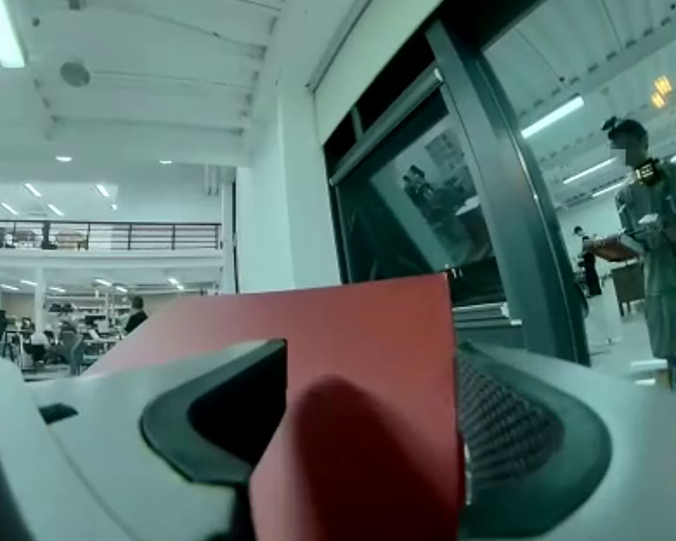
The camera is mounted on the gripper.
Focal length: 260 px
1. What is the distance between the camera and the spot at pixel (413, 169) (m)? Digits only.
0.88
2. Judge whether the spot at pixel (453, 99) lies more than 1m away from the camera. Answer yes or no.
No
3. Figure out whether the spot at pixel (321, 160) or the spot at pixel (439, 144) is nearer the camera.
spot at pixel (439, 144)
